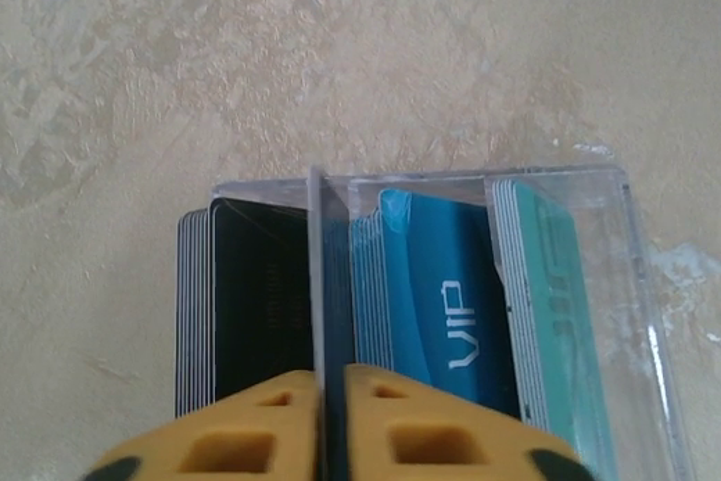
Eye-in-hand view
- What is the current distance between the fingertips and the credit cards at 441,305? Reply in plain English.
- Estimated at 1.8 in.
